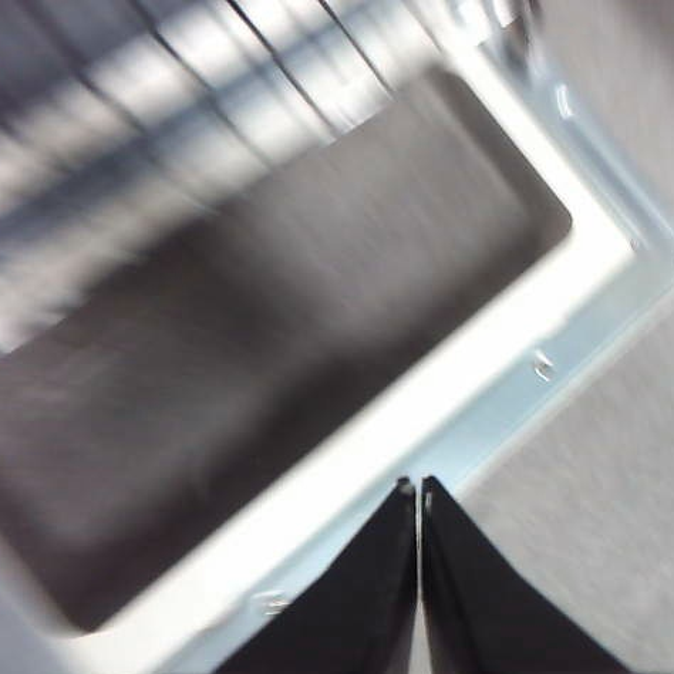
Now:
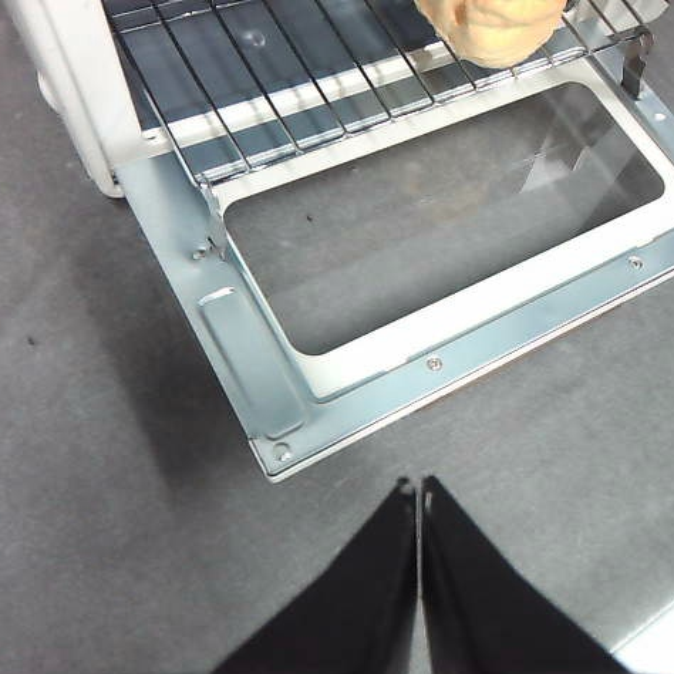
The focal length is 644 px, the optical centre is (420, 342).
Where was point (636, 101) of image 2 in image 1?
[527, 88]
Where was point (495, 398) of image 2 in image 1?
hidden
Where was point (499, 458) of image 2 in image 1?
hidden
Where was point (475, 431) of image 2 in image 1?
hidden
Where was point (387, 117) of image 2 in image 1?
[158, 181]
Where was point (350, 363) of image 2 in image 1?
[151, 629]
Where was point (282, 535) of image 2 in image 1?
out of view
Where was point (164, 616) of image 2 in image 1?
out of view
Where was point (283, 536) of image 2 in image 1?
out of view
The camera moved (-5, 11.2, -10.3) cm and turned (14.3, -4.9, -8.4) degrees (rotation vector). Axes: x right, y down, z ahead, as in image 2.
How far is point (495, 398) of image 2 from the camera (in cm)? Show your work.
Same point in image 1: hidden, so can't triangulate
Estimated depth ≈ 32.7 cm
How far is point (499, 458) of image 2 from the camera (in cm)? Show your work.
Same point in image 1: hidden, so can't triangulate
Estimated depth ≈ 31.5 cm
